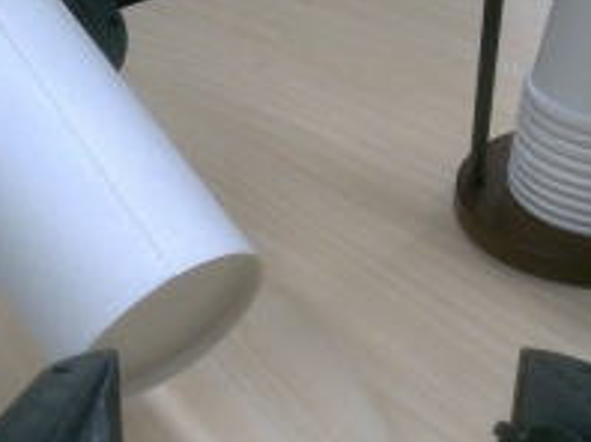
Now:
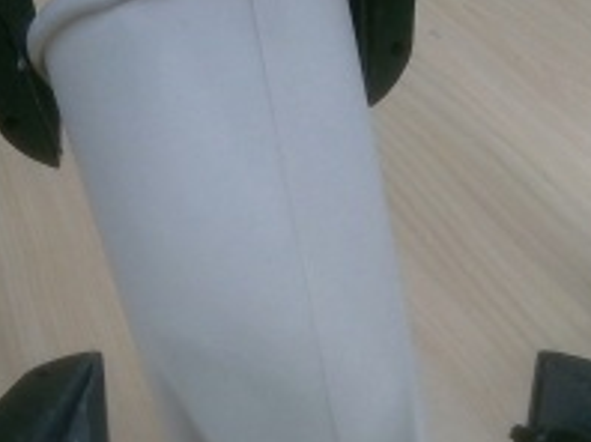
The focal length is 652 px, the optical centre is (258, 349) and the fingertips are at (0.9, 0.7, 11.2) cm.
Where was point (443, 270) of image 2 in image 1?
[284, 231]
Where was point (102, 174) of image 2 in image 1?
out of view
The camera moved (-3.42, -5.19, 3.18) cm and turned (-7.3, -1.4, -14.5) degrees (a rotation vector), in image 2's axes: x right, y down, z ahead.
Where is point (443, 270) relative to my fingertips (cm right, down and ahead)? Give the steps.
Same point in image 1: (284, 231)
Lens distortion: small
With the camera's turn undone = (284, 231) rotated by (7.3, 1.4, 14.5) degrees = (341, 156)
Shift in y = 156 - 270 = -114 px
Pixels from centre = 156 - 349 = -193 px
Depth = (focal length · move down - pixels from centre · move ahead) / shift = (652 · (-5.19) - (-193) · 3.18) / (-114) = (-3383.88 - (-613.74)) / (-114) = -2770.14 / (-114) = 24.3 cm
Right of the camera = (x - centre x) · depth / focal length = (443 - 258) · 24.3 / 652 = 6.9 cm
Down from the camera = (y - centre y) · depth / focal length = (270 - 349) · 24.3 / 652 = -2.9 cm
Offset = (right, down, depth) - fingertips = (6.9, -2.9, 24.3) - (0.9, 0.7, 11.2) = (6.0, -3.6, 13.1) cm
Between the fingers? no
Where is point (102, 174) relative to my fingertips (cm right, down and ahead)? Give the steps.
Same point in image 1: out of view, so can't triangulate
Estimated depth ≈ 10.4 cm
Right of the camera = (x - centre x) · depth / focal length = (102 - 258) · 10.4 / 652 = -2.5 cm
Down from the camera = (y - centre y) · depth / focal length = (174 - 349) · 10.4 / 652 = -2.8 cm
Offset = (right, down, depth) - fingertips = (-2.5, -2.8, 10.4) - (0.9, 0.7, 11.2) = (-3.4, -3.5, -0.8) cm
Between the fingers? no
